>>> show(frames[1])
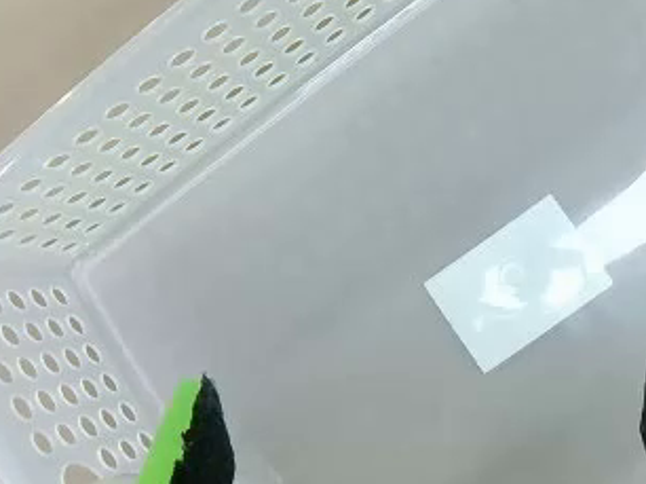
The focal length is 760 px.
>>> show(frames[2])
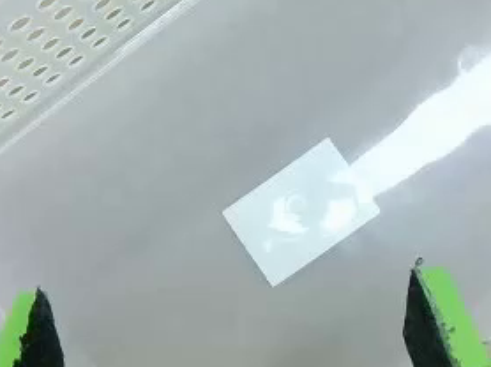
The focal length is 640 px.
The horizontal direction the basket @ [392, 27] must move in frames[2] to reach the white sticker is left.
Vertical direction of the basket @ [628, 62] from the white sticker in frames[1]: up
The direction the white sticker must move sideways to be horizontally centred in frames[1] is left.
